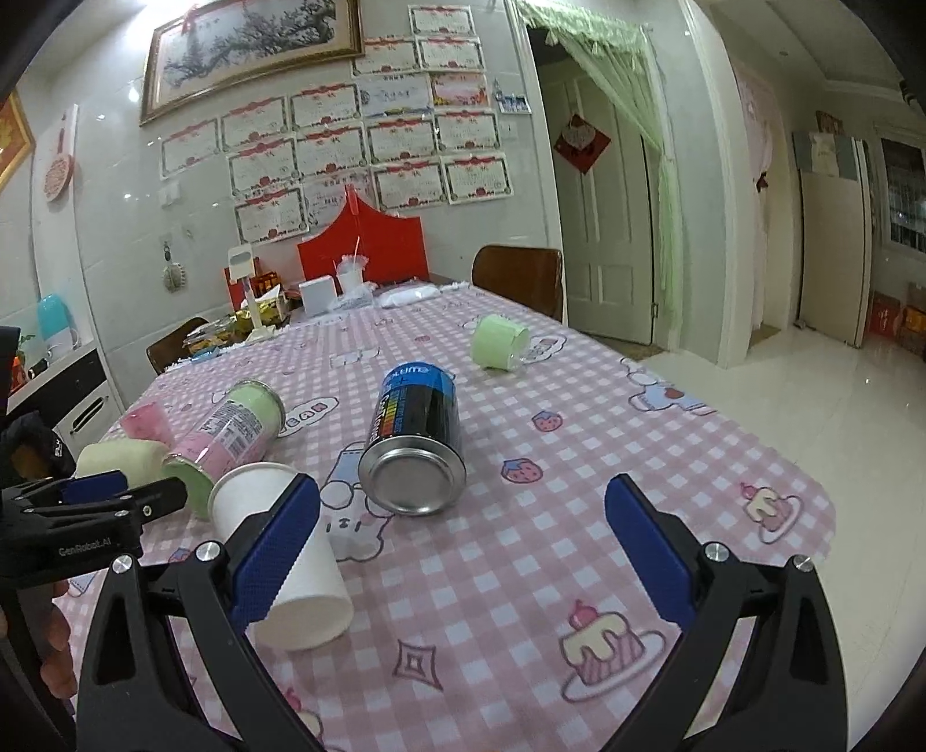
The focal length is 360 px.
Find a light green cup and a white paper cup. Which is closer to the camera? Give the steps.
Light green cup: at (499, 341), depth: about 37.2 cm
White paper cup: at (313, 609), depth: about 12.3 cm
Compare the depths: 12.3 < 37.2
Answer: white paper cup
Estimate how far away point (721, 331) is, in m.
1.648
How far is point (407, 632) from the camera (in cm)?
14.4
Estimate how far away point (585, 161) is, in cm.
189.3
